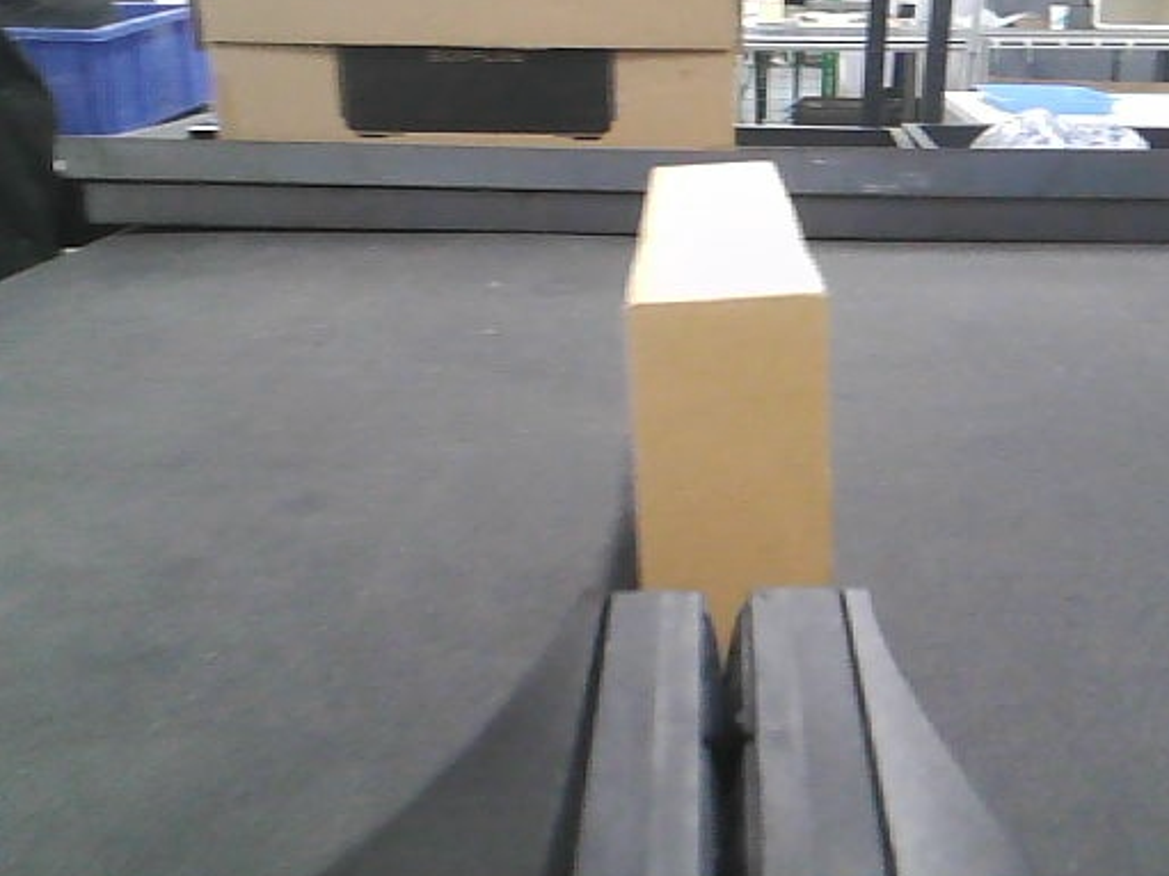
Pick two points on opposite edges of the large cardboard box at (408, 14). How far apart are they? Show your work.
True size ≈ 45.3 cm
Endpoints: (195, 11), (740, 20)
Size in the image = √((740 − 195)² + (20 − 11)²) = 545 px
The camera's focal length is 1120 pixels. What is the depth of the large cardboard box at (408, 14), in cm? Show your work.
Distance from the camera = focal length × true size / size in the image = 1120 × 45.3 / 545 = 93.1 cm
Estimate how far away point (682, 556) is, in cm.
25.7
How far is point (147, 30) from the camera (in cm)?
176.3
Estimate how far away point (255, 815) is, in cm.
32.6
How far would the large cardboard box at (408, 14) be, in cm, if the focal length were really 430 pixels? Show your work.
Distance from the camera = focal length × true size / size in the image = 430 × 45.3 / 545 = 35.7 cm
